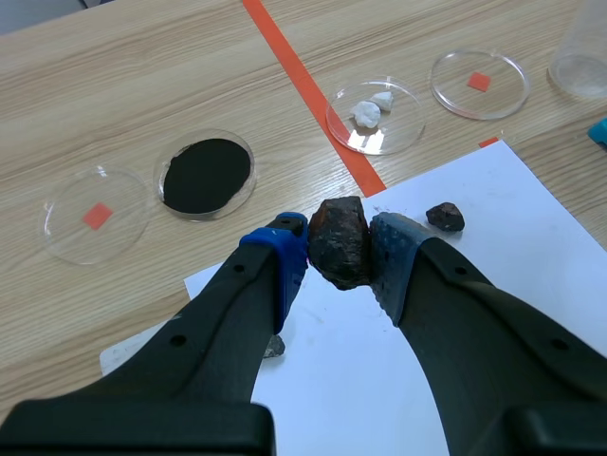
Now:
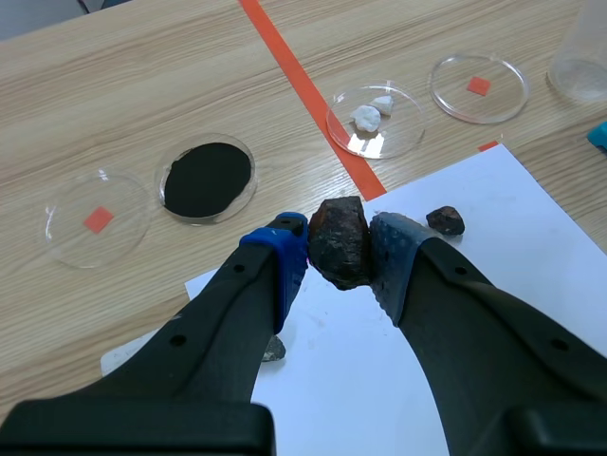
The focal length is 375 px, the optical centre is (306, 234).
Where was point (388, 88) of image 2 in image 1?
[388, 84]
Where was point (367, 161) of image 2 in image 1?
[367, 157]
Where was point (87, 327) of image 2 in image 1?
[86, 323]
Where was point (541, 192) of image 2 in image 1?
[541, 188]
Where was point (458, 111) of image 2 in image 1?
[458, 107]
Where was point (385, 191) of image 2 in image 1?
[385, 187]
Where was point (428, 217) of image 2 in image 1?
[428, 213]
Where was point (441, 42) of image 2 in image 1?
[441, 37]
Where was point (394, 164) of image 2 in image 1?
[393, 160]
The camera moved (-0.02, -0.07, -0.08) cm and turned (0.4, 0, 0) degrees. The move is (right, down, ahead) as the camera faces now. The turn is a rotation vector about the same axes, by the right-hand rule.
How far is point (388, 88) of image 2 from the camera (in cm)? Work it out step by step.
Same point in image 1: (388, 84)
Lens distortion: small
Without the rotation = (388, 84) rotated by (-0.4, 0, 0) degrees = (388, 87)
Shift in y = 87 − 88 = -1 px, too small to triangulate
Depth by eye ≈ 37.2 cm
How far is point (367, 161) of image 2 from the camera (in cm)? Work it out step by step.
Same point in image 1: (367, 157)
Lens distortion: small
Without the rotation = (367, 157) rotated by (-0.4, 0, 0) degrees = (367, 160)
Shift in y = 160 − 161 = -1 px, too small to triangulate
Depth by eye ≈ 33.3 cm
